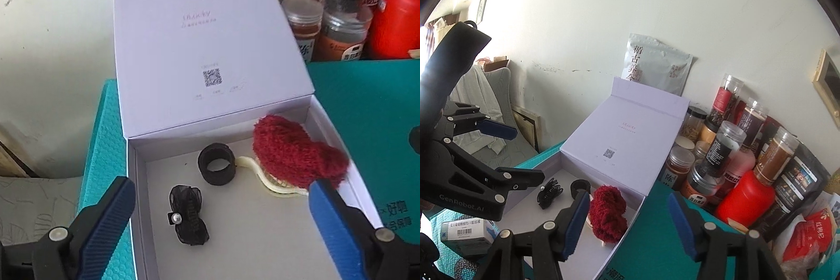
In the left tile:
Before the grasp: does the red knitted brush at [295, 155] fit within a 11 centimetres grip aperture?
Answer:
Yes.
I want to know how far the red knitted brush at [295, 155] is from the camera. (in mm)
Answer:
Depth: 245 millimetres.
